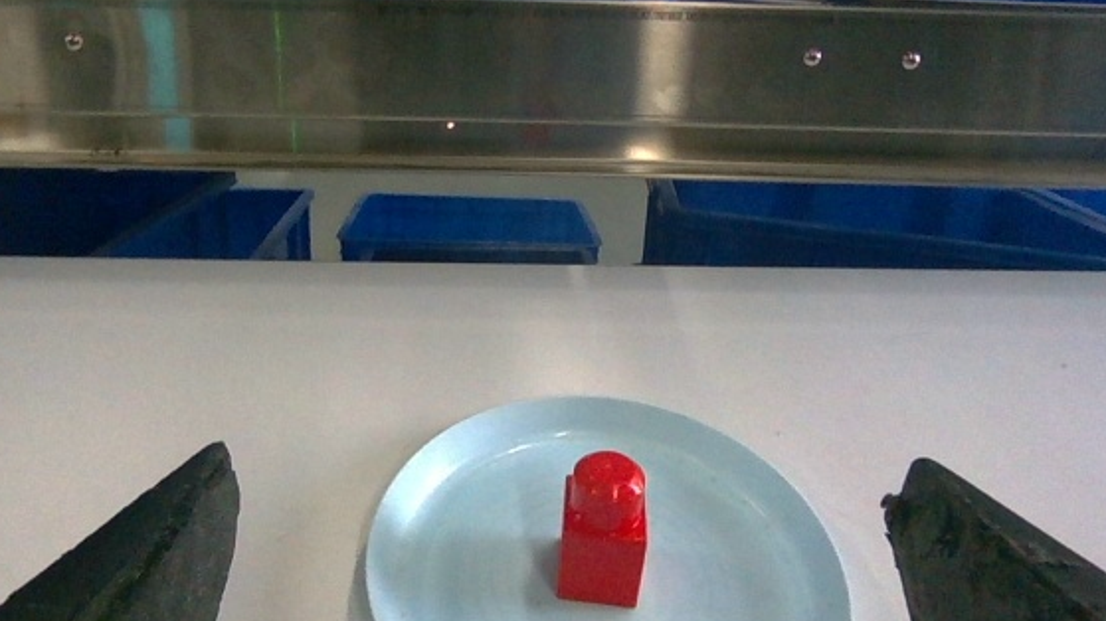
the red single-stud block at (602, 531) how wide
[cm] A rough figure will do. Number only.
3
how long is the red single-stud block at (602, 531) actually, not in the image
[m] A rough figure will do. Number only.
0.06
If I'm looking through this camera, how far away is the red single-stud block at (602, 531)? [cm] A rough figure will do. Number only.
29
